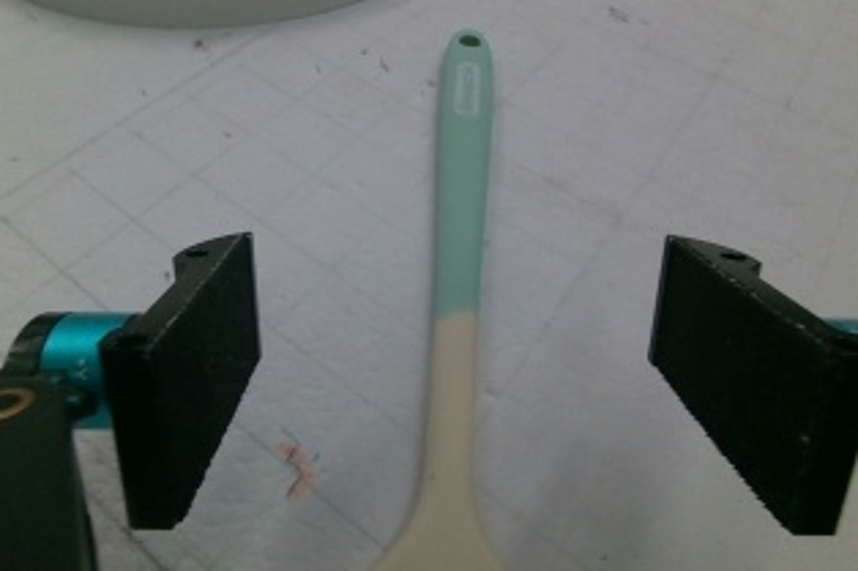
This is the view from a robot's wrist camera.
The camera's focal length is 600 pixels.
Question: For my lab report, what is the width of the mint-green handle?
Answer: 13mm.

